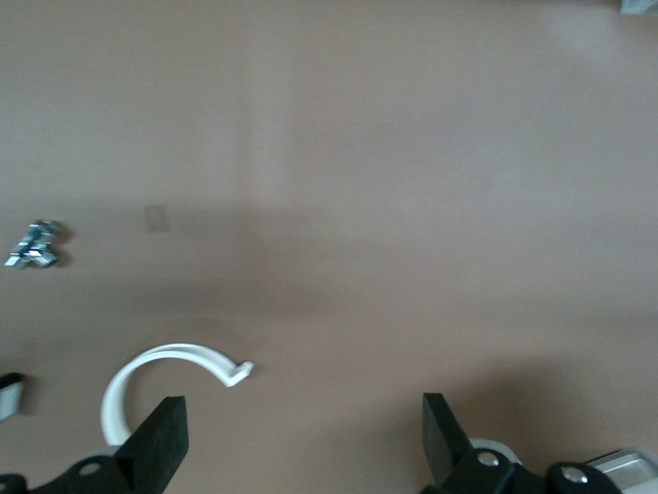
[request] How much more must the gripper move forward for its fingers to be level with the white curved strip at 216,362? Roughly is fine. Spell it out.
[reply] twenty-seven centimetres
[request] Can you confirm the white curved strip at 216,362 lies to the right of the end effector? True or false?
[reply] false
